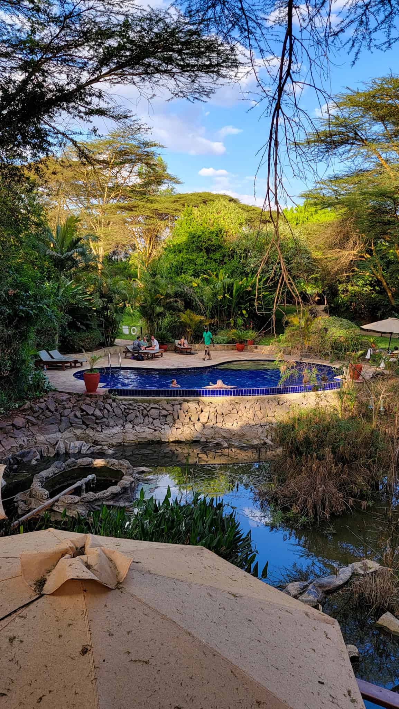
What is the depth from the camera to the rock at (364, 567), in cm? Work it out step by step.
Edge pixels: (352, 571), (379, 564)
Real span across the view: about 34.8 cm
Apparent span = sqrt((379 - 352)^2 + (571 - 564)^2) = 28 px
Focal length: about 430 px
Distance from the camera = focal length * real span / apparent span = 430 * 34.8 / 28 = 534.4 cm
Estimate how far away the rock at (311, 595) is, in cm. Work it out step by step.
Edge pixels: (298, 597), (321, 608)
Real span across the view: about 26.9 cm
Apparent span = sqrt((321 - 298)^2 + (608 - 597)^2) = 25 px
Distance from the camera = focal length * real span / apparent span = 430 * 26.9 / 25 = 462.7 cm
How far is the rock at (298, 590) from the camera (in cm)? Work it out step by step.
Edge pixels: (284, 588), (307, 588)
Real span across the view: about 26.2 cm
Apparent span = 307 - 284 = 23 px
Distance from the camera = focal length * real span / apparent span = 430 * 26.2 / 23 = 489.8 cm
